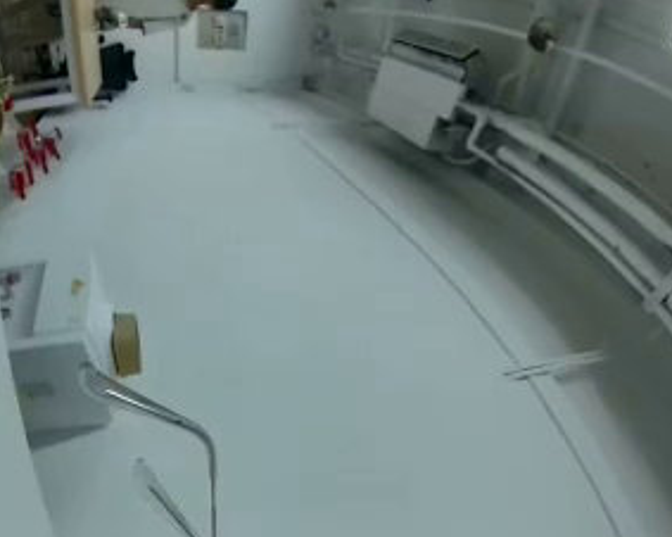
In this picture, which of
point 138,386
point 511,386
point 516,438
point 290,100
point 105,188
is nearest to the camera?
point 138,386

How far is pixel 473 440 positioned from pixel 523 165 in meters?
1.79

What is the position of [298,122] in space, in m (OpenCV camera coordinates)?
(-0.312, -1.412, 3.609)

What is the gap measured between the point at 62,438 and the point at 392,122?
3.52m

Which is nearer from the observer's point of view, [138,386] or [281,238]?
[138,386]

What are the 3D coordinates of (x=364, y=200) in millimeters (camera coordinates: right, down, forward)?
(166, -389, 2222)

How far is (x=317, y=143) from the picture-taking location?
3.12 m

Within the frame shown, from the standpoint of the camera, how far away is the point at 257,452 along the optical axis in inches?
29.17

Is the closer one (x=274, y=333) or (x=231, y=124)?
(x=274, y=333)

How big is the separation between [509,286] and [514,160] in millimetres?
891

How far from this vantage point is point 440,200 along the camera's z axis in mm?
2569

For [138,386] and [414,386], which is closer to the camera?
[138,386]

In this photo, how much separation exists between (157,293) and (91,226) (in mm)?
649

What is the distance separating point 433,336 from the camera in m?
1.29

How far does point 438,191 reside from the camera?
272.8cm

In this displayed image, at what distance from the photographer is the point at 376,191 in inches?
94.63

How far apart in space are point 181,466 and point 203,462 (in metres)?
0.05

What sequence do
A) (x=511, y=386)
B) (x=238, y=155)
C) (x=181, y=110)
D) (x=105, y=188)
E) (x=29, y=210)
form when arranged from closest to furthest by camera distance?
1. (x=511, y=386)
2. (x=29, y=210)
3. (x=105, y=188)
4. (x=238, y=155)
5. (x=181, y=110)

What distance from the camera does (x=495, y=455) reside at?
926 mm

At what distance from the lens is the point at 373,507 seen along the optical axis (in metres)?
0.70

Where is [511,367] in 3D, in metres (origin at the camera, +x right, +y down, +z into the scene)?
(0.641, 0.312, 1.277)

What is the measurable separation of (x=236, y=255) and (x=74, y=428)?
92.8 centimetres

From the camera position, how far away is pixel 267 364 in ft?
3.24
